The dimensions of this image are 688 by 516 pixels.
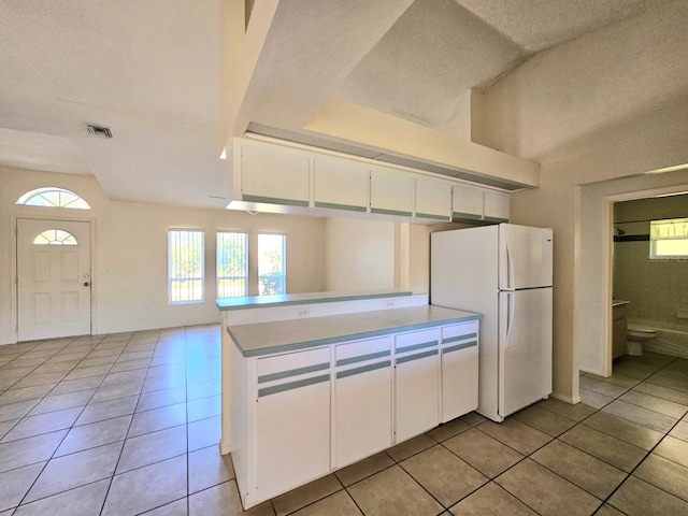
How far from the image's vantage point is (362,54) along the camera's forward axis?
3.97 ft

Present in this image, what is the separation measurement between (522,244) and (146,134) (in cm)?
358

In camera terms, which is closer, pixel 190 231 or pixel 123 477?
pixel 123 477

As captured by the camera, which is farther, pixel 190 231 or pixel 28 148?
pixel 190 231

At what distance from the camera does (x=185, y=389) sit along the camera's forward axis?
3.03 m

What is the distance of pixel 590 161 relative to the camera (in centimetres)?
265

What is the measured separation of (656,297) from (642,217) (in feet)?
4.16

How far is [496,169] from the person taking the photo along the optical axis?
269 cm

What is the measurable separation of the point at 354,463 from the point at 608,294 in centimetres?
352

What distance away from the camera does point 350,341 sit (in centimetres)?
181

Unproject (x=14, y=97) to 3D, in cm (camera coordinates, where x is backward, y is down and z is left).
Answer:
(-201, -117, 240)

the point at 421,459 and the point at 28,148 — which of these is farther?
the point at 28,148

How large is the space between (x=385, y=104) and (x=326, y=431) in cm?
341

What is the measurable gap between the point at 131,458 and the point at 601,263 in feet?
16.4

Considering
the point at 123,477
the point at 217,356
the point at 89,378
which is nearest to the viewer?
the point at 123,477

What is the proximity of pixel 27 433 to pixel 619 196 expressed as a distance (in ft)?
19.8

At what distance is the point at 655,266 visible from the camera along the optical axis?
431 centimetres

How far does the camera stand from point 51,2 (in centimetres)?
138

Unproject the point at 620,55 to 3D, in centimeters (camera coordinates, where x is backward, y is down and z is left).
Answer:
(-229, -169, -230)

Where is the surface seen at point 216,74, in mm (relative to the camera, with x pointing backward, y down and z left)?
(-1921, -1278, 888)

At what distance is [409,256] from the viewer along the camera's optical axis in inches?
115

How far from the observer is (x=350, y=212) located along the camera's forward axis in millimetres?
2283

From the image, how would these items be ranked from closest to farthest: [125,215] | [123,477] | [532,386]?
1. [123,477]
2. [532,386]
3. [125,215]
